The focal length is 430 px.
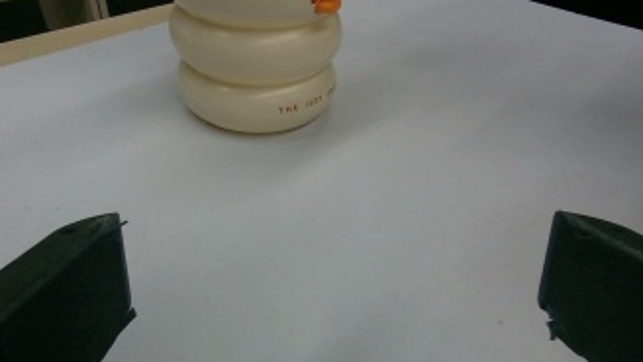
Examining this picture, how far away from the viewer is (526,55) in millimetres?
387

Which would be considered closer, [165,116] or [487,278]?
[487,278]

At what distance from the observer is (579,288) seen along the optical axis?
0.086 metres

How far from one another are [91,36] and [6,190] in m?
0.232

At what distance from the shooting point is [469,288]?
193mm

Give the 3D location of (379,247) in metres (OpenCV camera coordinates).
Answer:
(0.028, 0.032, 0.207)

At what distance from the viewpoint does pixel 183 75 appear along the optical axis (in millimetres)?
259

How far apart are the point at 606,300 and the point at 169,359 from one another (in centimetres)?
14.1

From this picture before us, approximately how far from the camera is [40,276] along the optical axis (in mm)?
58

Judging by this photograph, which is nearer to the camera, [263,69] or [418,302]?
[418,302]

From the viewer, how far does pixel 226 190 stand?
0.746 feet

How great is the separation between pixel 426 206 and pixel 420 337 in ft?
0.260

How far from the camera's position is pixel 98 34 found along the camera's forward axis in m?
0.392

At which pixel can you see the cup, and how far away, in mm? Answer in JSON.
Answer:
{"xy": [255, 49], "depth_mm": 229}

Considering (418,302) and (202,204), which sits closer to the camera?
(418,302)

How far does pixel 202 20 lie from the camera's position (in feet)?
0.752

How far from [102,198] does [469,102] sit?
25.4 cm

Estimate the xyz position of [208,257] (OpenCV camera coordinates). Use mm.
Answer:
(-52, 35, 193)
